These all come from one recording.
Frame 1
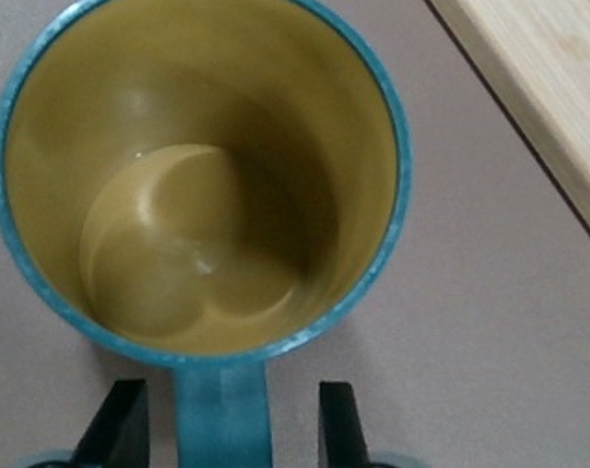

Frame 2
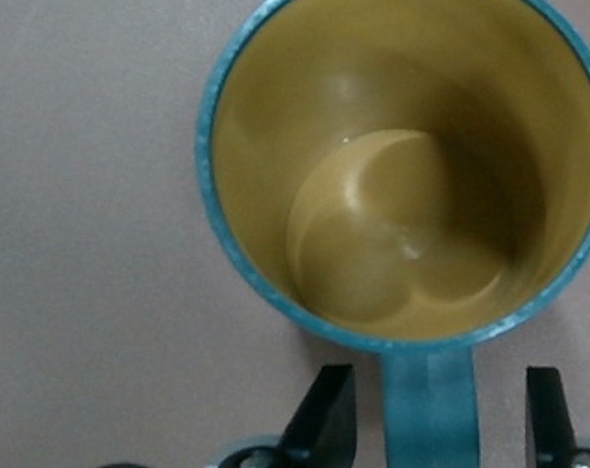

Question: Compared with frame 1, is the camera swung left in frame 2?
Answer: yes

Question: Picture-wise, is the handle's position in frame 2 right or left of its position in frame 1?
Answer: right

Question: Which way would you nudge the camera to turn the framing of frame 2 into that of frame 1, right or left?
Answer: right

